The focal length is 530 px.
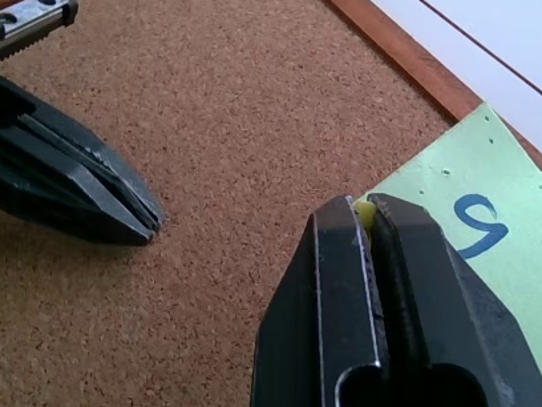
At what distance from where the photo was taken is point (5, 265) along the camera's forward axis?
0.18 meters

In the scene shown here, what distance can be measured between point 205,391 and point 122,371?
26 mm

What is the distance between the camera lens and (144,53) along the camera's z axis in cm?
24.3

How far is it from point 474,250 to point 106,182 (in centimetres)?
13.0

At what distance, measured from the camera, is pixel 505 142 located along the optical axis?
8.30 inches

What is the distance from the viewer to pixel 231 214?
193 mm

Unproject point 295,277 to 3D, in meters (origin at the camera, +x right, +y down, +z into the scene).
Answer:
(0.004, 0.010, 0.074)

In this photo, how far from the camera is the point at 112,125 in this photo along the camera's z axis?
21.8cm

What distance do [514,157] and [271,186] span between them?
0.10m

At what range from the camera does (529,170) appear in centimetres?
20.3

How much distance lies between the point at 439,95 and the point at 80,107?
15.5cm

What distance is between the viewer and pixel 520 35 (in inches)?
10.61

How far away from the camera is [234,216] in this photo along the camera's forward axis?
0.19 m

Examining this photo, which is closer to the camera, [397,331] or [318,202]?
[397,331]

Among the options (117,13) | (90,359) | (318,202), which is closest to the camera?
(90,359)

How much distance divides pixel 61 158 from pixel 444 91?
6.27 inches

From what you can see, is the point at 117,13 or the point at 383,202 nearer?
the point at 383,202

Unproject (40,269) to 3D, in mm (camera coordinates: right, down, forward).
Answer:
(-77, 22, 179)

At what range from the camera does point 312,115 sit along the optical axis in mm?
222

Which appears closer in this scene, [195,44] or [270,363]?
[270,363]

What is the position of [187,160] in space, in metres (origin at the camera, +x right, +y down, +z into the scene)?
(-0.033, -0.017, 0.207)

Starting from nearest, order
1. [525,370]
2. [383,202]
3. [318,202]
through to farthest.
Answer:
[525,370] < [383,202] < [318,202]

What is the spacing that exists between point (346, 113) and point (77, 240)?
11.8 centimetres
